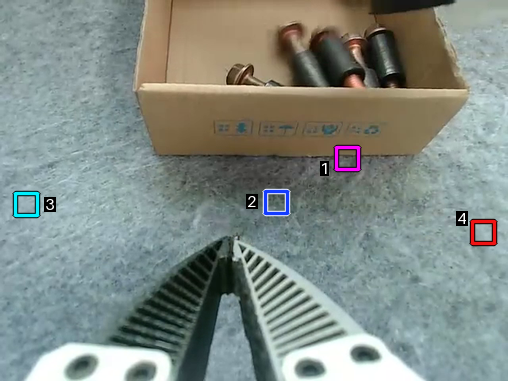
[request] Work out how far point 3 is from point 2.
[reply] 126 millimetres.
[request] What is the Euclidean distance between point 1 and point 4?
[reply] 78 millimetres.
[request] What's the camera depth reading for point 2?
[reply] 187 millimetres.
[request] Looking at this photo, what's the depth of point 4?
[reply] 185 millimetres.
